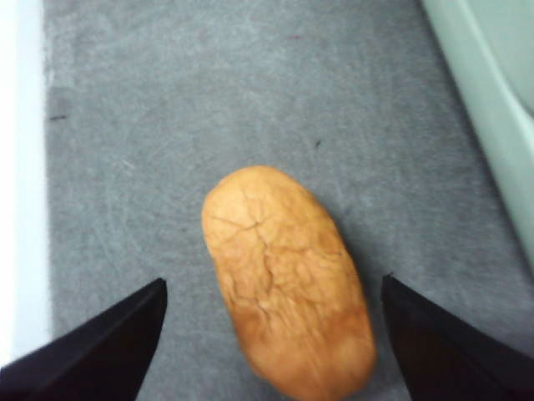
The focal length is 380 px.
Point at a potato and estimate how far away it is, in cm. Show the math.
Position in the image: (285, 280)
Opposite edges: (227, 306), (353, 263)
Size in the image = sqrt((353 - 227)^2 + (306 - 263)^2) = 133 px
True size ≈ 4.8 cm
Distance = focal length * true size / size in the image = 380 * 4.8 / 133 = 13.7 cm
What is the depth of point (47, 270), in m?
0.183
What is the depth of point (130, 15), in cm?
22.7
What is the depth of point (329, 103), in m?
0.201
